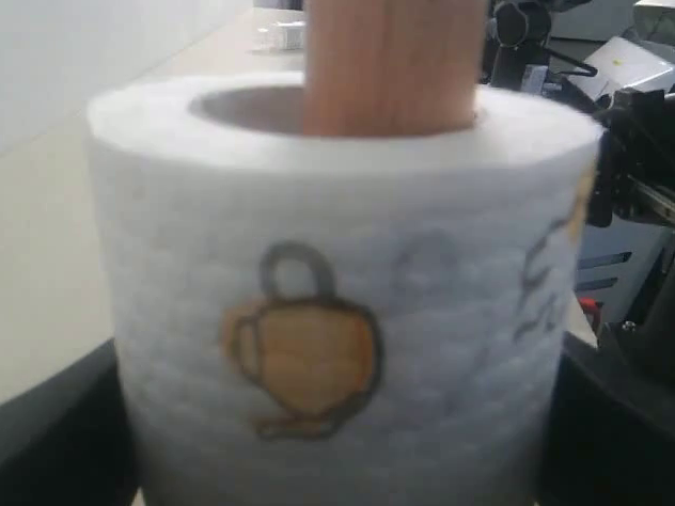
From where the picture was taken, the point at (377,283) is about 0.061 metres away.
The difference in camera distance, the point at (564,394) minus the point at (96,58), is -0.758 metres.
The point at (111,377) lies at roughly 0.085 metres from the camera.
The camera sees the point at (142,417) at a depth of 0.079 metres.
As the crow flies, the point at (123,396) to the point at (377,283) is 0.047 metres.
